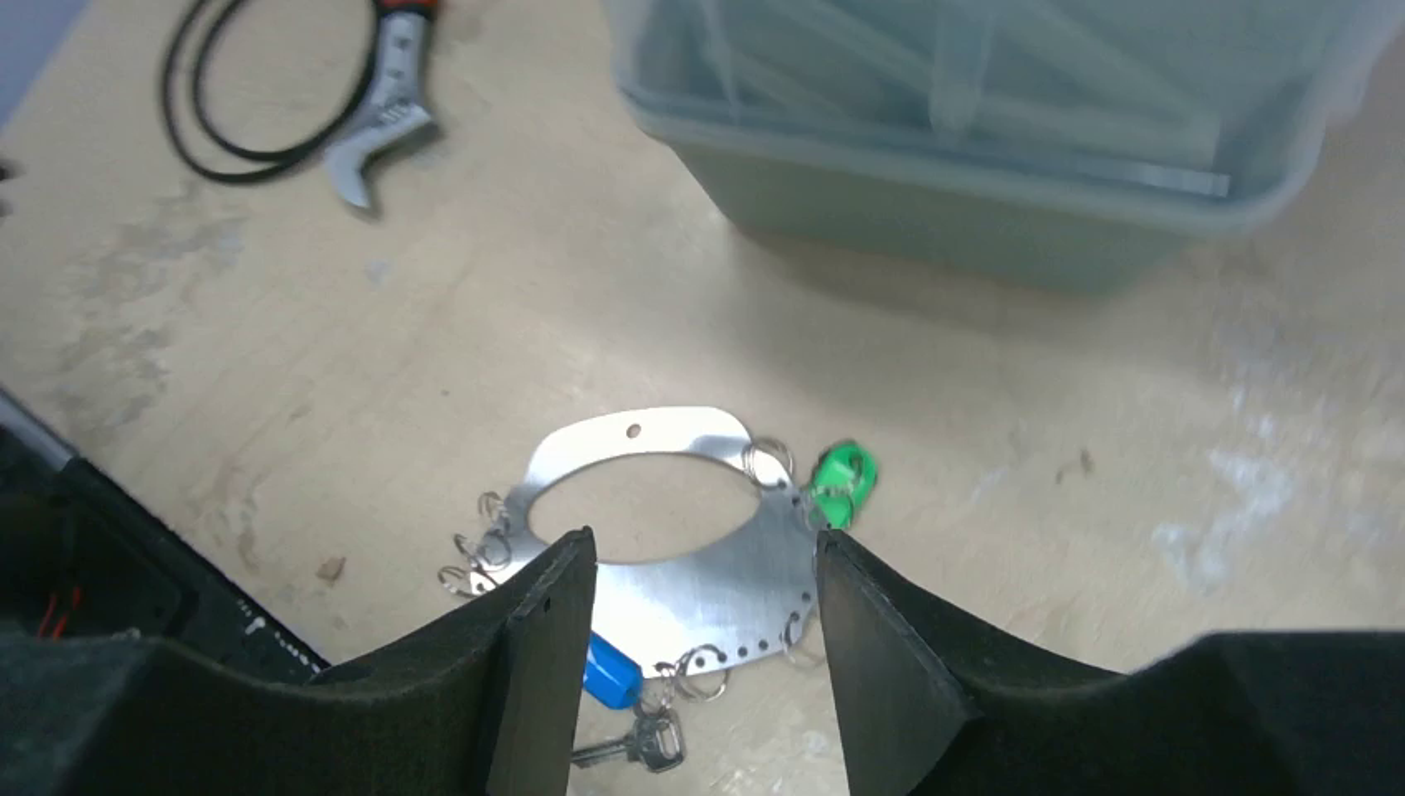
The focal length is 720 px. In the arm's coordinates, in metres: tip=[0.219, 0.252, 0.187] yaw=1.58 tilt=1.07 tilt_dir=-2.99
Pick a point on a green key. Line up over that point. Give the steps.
Green key: pixel (845, 471)
Going straight down, the gripper lands at: (811, 561)
Offset right in the picture: about 0.016 m
Offset up in the picture: about 0.038 m
Picture right, in the arm's axes = (cos(yaw), sin(yaw)) = (cos(1.58), sin(1.58)) = (-0.009, 1.000)
Picture up, in the arm's axes = (-sin(yaw), cos(yaw)) = (-1.000, -0.009)
Move = offset right * picture right + offset up * picture up = 0.016 * (-0.009, 1.000) + 0.038 * (-1.000, -0.009) = (-0.038, 0.016) m
Target = tip + move = (0.219, 0.252) + (-0.038, 0.016) = (0.181, 0.268) m
Distance to move = sqrt((-0.038)^2 + 0.016^2) = 0.041 m
Lined up before the move (within 0.02 m)? 0.041 >= 0.02, so no
